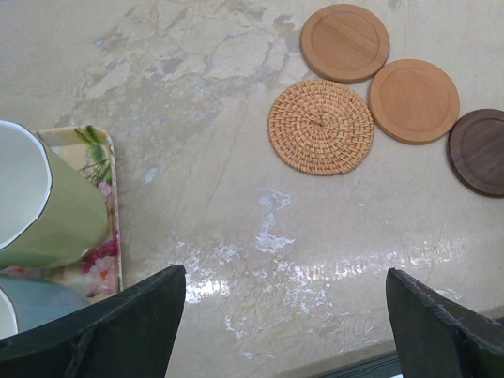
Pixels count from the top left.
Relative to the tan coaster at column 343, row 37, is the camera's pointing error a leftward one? yes
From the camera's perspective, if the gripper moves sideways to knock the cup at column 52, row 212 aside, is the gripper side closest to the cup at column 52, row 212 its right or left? left
